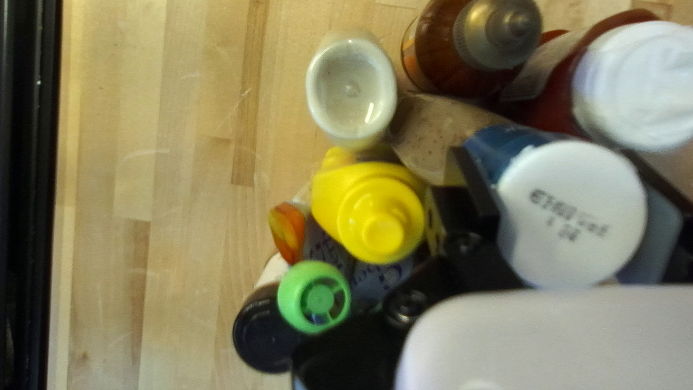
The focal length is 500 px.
What's the depth of the spot at column 534, row 306 in this frame (centimeters)? Just the number.
Answer:
9.2
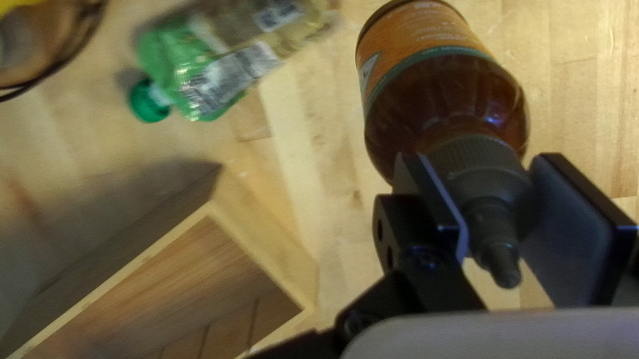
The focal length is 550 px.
What's the depth of the bottle at column 441, row 83 in this frame (centimeters)? Just the number.
Answer:
18.1
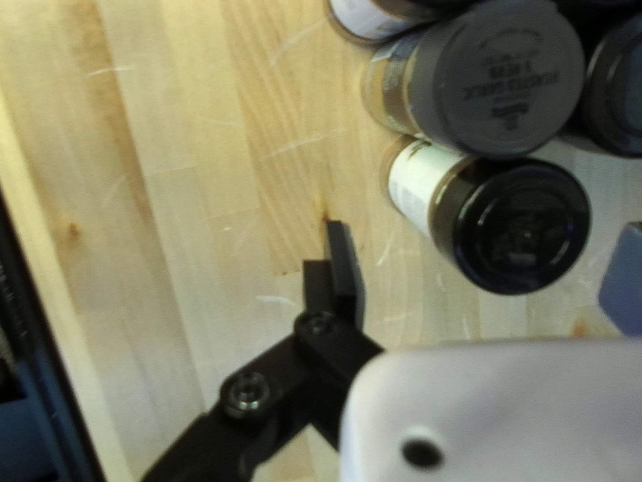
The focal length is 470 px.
What's the depth of the spot at column 298, row 246 in this frame (centimeters)? Just the number.
Answer:
25.8
